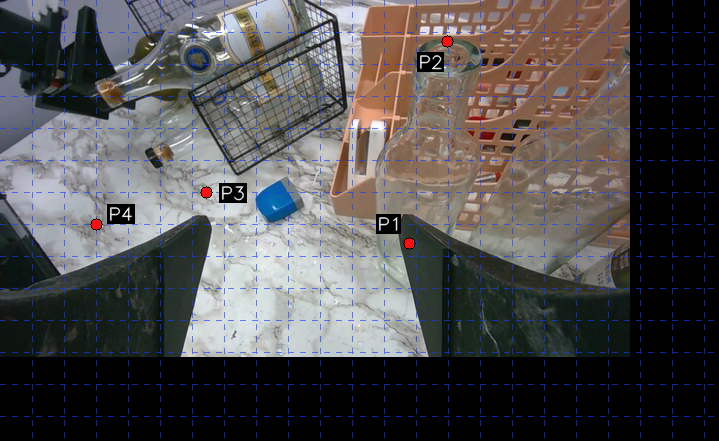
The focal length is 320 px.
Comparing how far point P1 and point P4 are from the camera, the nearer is point P1.
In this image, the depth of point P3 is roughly 0.453 meters.
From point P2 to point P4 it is 0.497 meters.
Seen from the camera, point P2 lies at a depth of 0.148 meters.
